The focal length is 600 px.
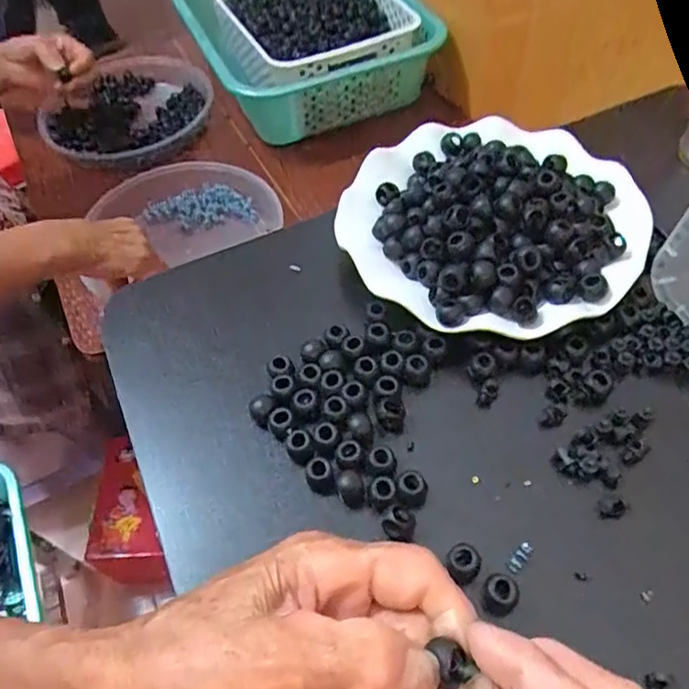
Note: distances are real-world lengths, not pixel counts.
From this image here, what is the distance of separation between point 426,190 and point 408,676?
0.871 ft

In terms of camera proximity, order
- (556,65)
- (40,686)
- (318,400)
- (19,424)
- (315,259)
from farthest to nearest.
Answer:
(19,424) > (556,65) > (315,259) > (318,400) > (40,686)

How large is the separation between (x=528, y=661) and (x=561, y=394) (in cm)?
16.2

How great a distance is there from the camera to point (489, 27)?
69.4 cm

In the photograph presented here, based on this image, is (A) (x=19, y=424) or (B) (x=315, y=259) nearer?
(B) (x=315, y=259)

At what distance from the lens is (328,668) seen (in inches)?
7.28

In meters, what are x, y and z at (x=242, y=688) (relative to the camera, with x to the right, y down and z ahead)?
(-0.032, 0.106, 0.184)

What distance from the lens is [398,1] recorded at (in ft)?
2.36

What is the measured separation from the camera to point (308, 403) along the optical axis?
313 millimetres

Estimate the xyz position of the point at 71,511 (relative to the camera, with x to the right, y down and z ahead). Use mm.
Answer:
(-515, 315, 1123)

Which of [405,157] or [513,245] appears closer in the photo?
[513,245]

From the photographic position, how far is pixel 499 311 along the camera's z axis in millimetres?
324

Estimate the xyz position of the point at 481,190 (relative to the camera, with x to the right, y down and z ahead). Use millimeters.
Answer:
(81, -91, 352)

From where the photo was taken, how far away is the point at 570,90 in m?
0.72

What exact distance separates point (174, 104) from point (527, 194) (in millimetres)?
655

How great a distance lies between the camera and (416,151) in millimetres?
393

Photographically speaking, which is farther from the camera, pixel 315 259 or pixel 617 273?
pixel 315 259

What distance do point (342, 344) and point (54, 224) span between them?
36.1 centimetres

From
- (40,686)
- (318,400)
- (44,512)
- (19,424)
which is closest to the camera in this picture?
(40,686)

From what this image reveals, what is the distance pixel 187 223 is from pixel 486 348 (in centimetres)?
48.6

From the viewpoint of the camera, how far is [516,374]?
12.72 inches

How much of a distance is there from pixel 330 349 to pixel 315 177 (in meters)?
0.56

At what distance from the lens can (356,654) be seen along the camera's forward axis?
187 mm
